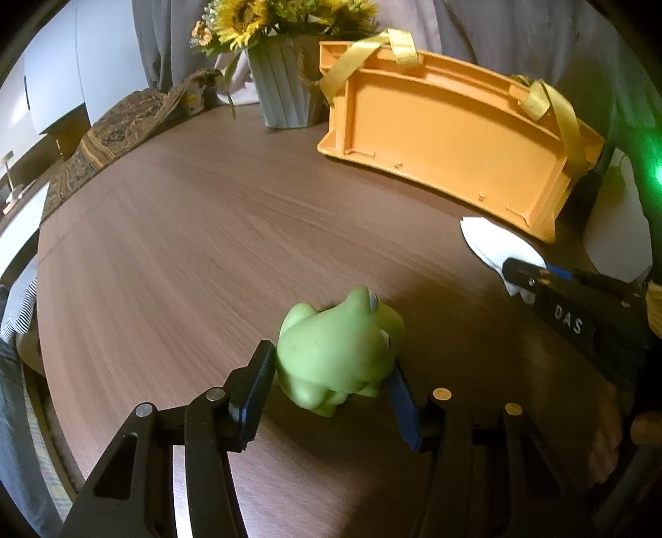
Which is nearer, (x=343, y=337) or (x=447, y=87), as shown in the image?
(x=343, y=337)

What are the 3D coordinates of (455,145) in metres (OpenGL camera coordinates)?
(0.119, 0.129, -0.194)

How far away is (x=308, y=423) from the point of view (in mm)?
111

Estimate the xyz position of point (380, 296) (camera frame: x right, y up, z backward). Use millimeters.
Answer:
(32, -10, -159)

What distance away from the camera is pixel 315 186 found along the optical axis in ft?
0.779

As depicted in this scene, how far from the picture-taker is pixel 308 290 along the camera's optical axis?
0.527 feet

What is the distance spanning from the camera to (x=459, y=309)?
0.504 feet

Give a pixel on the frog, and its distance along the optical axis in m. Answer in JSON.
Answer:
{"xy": [337, 355], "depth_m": 0.089}

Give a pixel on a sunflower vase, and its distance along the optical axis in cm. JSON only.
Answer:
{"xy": [286, 91], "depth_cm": 29.6}

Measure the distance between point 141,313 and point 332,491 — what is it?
6.41 inches

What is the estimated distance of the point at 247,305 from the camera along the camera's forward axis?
15.3 centimetres

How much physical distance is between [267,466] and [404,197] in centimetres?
24.0

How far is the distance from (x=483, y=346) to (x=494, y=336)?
0.013m

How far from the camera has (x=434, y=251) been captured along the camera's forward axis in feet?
0.610

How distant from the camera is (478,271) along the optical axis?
175 millimetres

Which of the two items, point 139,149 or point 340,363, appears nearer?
point 340,363

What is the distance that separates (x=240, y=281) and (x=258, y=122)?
37.2 centimetres

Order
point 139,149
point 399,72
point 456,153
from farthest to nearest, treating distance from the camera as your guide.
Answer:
point 139,149, point 456,153, point 399,72

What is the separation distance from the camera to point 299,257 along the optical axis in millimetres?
178
